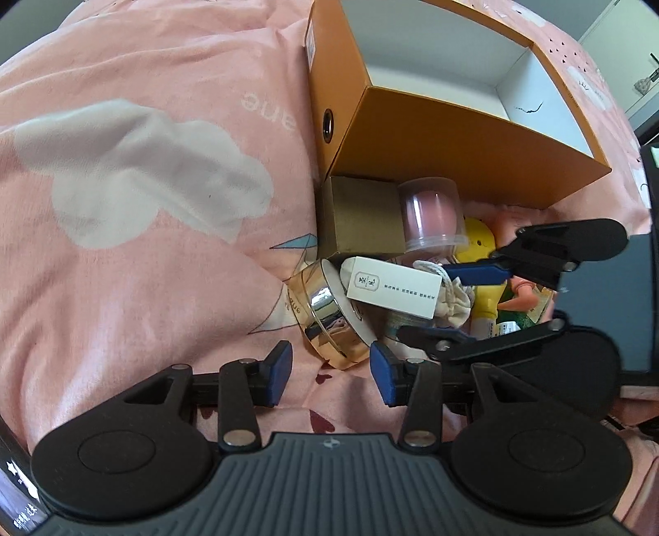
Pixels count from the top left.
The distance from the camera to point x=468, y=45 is 0.28 m.
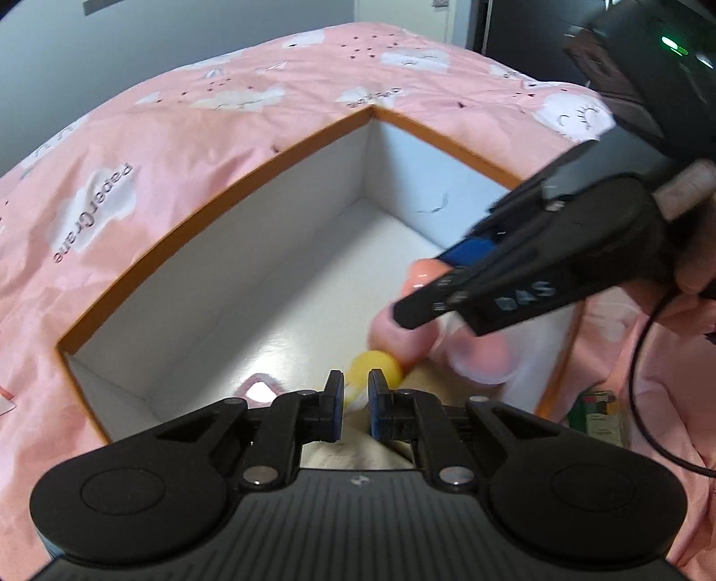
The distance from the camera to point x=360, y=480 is 0.06 m.
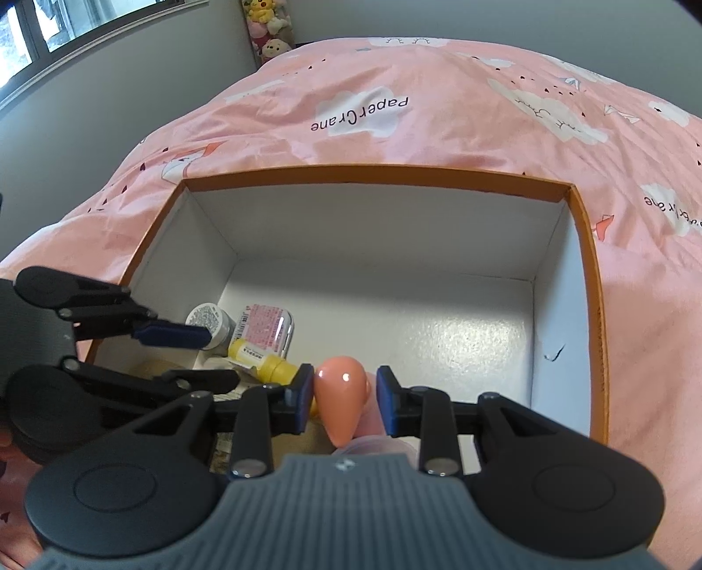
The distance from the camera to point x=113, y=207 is 0.38 m.
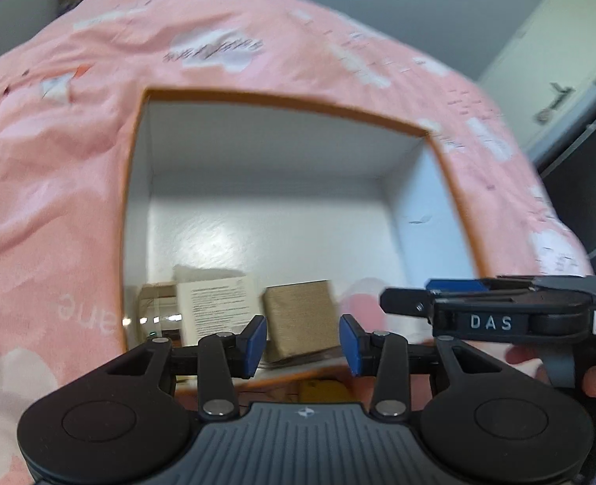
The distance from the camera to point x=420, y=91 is 0.74 m.
